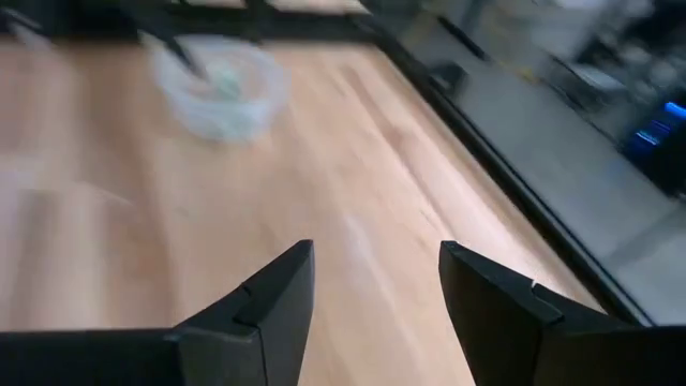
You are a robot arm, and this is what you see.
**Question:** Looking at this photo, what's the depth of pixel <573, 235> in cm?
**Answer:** The camera is 32.7cm from pixel <573, 235>.

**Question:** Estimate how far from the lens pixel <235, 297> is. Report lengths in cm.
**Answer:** 6.8cm.

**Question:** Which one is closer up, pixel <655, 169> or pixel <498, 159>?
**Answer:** The nearer one is pixel <498, 159>.

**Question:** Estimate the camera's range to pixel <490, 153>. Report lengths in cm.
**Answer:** The camera is 38.6cm from pixel <490, 153>.

